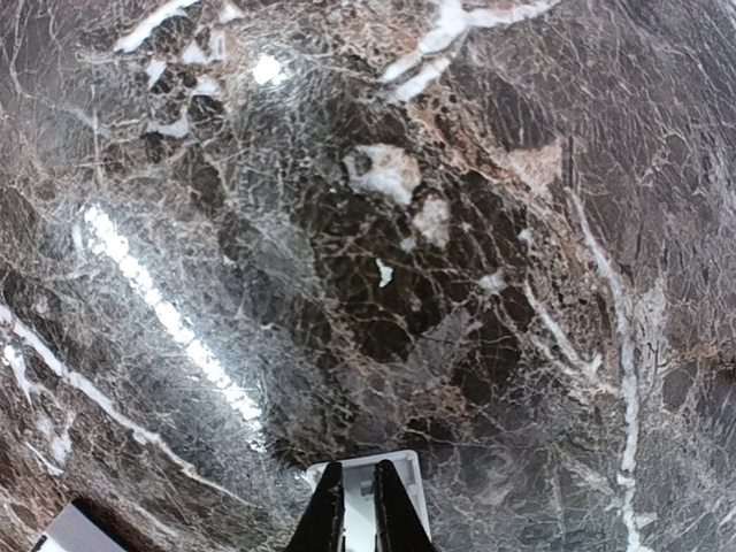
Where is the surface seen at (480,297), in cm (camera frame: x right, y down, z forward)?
(2.9, 0.5, 8.9)

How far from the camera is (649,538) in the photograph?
0.105 m

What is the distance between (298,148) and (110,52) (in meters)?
0.061

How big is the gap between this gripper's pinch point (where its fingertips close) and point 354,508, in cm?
1.5

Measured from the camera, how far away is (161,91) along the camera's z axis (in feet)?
0.266

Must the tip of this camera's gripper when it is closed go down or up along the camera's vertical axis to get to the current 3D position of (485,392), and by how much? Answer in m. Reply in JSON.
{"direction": "up", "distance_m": 0.023}

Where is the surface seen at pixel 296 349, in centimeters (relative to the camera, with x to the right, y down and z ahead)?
(-1.4, 1.7, 9.1)

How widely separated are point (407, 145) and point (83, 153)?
8.4cm

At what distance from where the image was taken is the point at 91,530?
9.6cm

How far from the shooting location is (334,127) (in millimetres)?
83

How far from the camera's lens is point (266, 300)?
0.293 ft

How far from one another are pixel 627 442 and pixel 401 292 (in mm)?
89

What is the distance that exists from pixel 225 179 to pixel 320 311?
37 mm

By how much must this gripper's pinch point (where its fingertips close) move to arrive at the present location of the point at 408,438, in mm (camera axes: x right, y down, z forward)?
(13, -10, 1)

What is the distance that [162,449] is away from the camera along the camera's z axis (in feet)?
0.319

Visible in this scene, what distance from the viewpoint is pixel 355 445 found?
0.313 ft

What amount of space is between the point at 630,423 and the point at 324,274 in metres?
0.102

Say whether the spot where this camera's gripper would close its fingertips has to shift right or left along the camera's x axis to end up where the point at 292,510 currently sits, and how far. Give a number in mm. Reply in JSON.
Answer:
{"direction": "left", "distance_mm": 19}

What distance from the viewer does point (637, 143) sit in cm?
8.1

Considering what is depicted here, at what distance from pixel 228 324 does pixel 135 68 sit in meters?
0.070

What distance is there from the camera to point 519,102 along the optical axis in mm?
81

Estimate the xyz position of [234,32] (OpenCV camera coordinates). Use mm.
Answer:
(-29, -58, 79)
